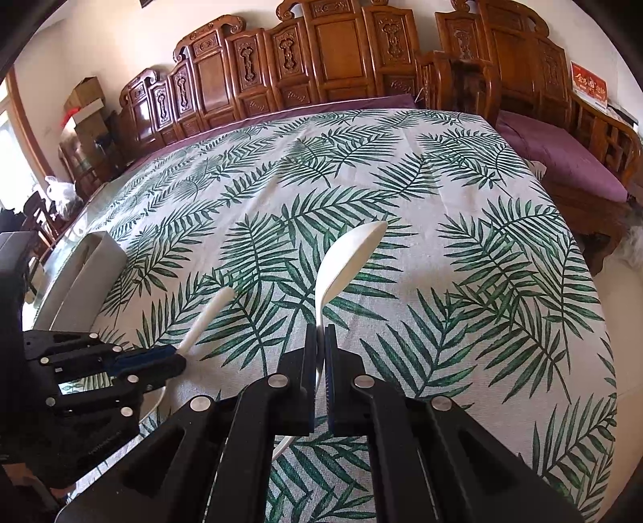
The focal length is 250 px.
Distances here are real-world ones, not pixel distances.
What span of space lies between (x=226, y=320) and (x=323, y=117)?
456 millimetres

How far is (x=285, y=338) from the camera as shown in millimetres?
162

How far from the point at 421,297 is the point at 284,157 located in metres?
0.28

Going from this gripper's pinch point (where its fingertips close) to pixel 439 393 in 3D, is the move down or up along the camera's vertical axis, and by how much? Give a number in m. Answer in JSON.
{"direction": "down", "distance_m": 0.033}

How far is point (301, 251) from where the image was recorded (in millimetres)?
210

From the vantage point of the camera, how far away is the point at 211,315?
0.587 ft

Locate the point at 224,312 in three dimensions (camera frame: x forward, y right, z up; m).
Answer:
(0.185, -0.076, -0.032)

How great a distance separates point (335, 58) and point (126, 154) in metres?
1.75

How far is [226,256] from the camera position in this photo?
0.742 feet

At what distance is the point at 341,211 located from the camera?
9.18 inches

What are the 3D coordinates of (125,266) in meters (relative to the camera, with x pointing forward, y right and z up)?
(0.268, -0.273, 0.008)

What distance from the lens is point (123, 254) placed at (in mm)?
264

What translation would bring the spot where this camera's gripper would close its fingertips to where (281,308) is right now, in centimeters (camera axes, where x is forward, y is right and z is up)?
(4.8, -2.9, 1.0)

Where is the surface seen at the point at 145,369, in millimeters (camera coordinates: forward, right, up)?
(124, -115, -65)

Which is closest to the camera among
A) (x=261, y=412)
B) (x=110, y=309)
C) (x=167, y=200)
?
(x=261, y=412)

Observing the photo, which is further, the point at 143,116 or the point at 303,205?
the point at 143,116

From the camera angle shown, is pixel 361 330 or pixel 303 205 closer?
pixel 361 330

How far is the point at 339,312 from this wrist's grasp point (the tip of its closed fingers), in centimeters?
4.0

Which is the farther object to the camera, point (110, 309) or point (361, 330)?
point (110, 309)

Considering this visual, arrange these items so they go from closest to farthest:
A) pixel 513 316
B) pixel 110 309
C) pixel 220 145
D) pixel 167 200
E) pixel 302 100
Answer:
pixel 513 316 < pixel 110 309 < pixel 167 200 < pixel 220 145 < pixel 302 100

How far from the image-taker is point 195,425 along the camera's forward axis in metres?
0.06

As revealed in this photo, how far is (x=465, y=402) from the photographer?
0.11 metres

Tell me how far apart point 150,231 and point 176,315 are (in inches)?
7.76

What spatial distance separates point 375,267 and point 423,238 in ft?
0.17

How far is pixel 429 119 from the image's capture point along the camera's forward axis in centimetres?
36.1

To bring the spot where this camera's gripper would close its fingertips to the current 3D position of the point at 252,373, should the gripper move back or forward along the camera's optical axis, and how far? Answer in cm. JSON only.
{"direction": "forward", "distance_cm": 2.0}

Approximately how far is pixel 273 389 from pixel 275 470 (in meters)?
0.08
